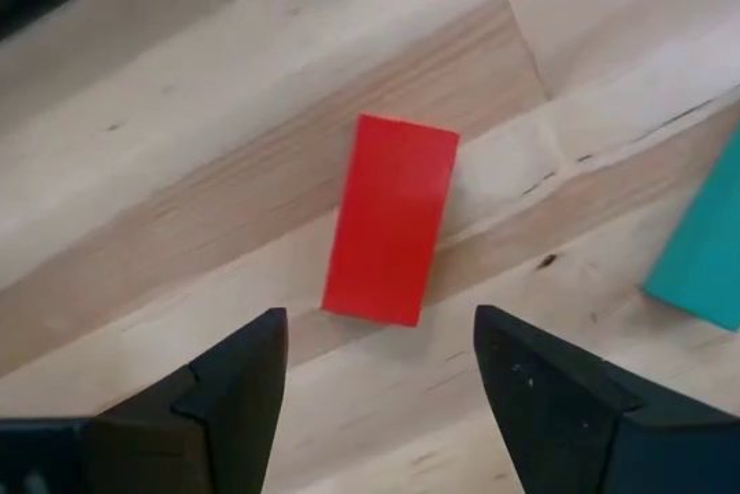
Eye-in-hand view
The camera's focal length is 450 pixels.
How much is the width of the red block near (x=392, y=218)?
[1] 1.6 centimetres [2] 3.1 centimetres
[2] 3.1 centimetres

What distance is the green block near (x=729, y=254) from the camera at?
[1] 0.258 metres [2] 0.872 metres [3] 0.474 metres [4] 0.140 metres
[4] 0.140 metres

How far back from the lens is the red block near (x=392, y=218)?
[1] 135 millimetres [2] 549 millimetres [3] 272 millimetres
[1] 135 millimetres

